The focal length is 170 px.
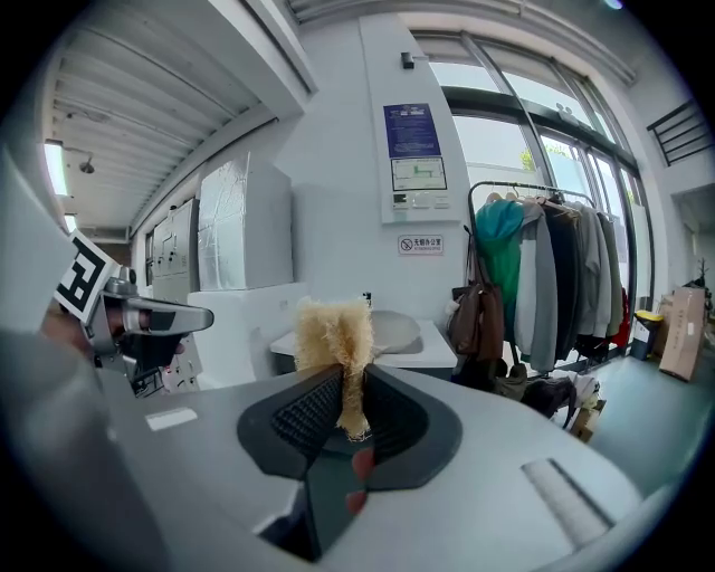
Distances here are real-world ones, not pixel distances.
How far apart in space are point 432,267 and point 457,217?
0.997 feet

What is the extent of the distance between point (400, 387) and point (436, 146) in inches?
46.74

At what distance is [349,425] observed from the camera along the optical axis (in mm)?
103

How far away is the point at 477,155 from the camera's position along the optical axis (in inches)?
39.83

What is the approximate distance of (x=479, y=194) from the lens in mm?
742

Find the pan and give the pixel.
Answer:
(394, 332)

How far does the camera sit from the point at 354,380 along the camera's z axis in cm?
10.1

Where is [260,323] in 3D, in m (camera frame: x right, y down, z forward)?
(-0.403, 0.170, 0.659)

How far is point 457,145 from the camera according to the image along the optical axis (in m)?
0.74

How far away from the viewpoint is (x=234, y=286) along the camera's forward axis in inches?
26.85

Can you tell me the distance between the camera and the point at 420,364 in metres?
0.51

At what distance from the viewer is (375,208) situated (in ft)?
3.03

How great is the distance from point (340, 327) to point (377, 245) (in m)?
0.88

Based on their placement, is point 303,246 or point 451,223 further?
point 303,246

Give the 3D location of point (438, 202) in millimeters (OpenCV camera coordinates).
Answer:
(447, -435, 803)

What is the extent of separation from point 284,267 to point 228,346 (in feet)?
1.66

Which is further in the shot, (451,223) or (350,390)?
(451,223)

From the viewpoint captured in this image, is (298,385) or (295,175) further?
(295,175)
